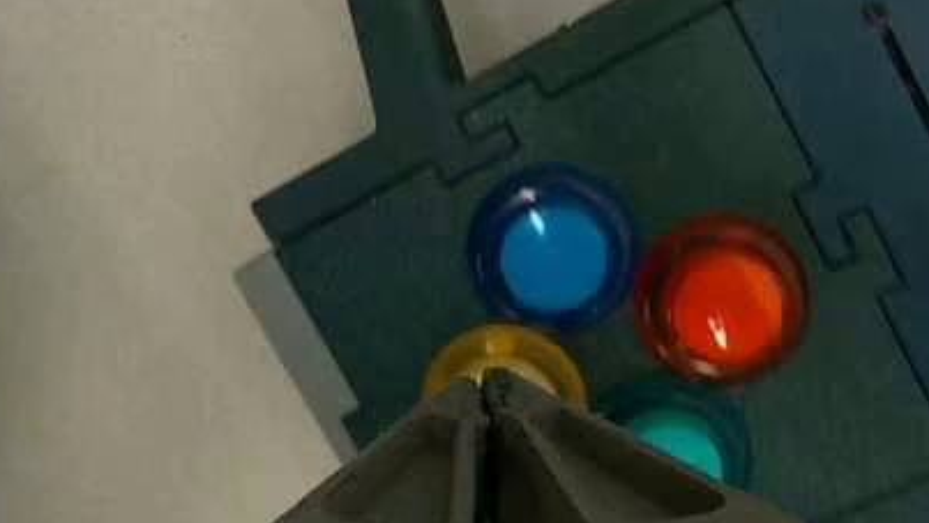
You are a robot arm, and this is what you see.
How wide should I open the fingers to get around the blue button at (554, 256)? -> 3.2 centimeters
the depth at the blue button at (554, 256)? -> 18.8 centimeters
